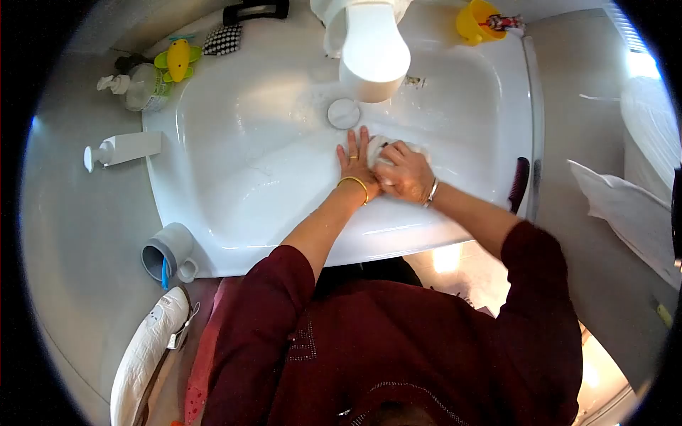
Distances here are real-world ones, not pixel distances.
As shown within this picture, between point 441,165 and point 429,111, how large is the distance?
4.96 inches

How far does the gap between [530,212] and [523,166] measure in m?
0.114

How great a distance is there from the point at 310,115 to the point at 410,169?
239 mm

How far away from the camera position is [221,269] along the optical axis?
379 mm

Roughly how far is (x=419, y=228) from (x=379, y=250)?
0.273 ft

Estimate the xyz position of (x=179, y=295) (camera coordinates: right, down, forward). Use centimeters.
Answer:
(-29.7, 13.6, 26.6)

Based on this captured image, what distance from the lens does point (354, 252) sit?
0.396 m

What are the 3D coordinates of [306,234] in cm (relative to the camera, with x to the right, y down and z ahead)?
(-6.7, 2.6, 30.5)

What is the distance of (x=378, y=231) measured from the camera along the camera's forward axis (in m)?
0.395

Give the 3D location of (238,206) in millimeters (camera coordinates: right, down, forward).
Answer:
(-247, -19, 422)

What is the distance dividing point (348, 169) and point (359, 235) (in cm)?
13.5

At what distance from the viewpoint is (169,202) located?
1.023ft

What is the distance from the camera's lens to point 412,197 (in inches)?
15.01

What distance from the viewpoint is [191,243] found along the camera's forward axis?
0.341m

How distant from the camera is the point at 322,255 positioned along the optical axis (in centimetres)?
30.9

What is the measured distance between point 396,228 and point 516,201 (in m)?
0.295

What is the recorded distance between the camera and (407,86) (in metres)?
0.418

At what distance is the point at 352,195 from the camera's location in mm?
363
